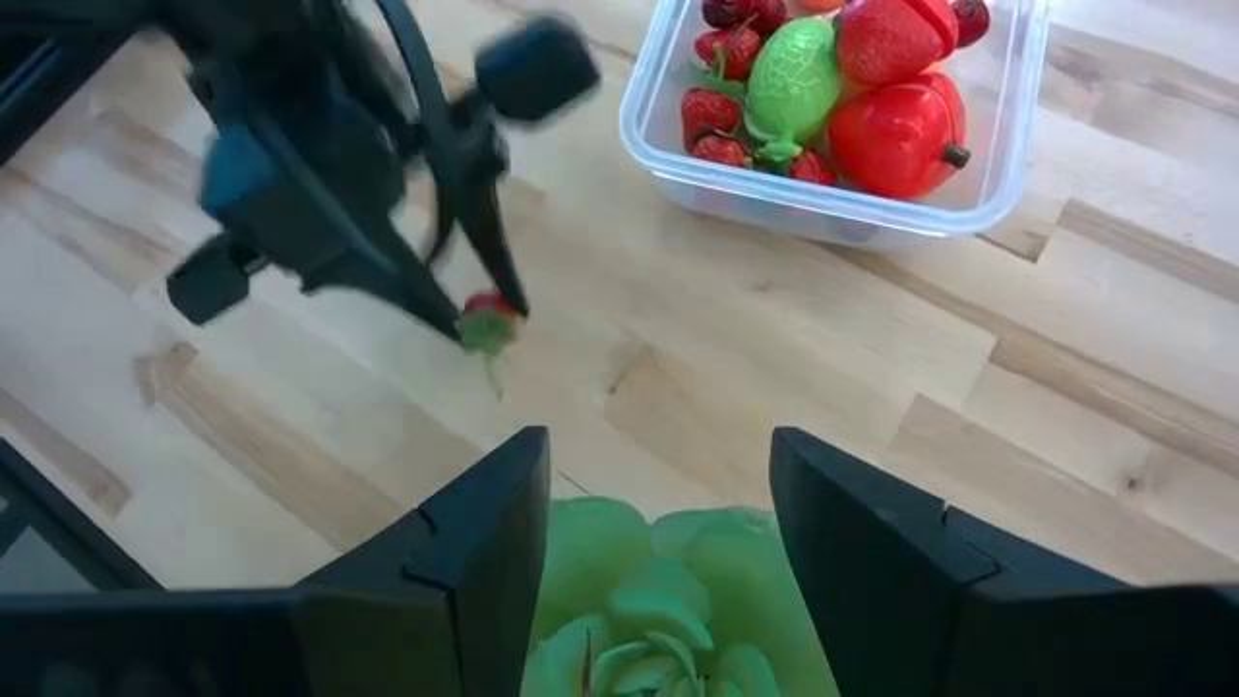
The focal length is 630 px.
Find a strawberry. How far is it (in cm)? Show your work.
Pixel: (711, 113)
Edges: (682, 119), (742, 119)
Apparent size = 742 − 682 = 60 px
Real size ≈ 3.0 cm
Depth = focal length × real size ÷ apparent size = 630 × 3.0 ÷ 60 = 31.5 cm
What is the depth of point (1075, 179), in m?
0.32
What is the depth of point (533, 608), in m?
0.09
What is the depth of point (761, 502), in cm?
28.7
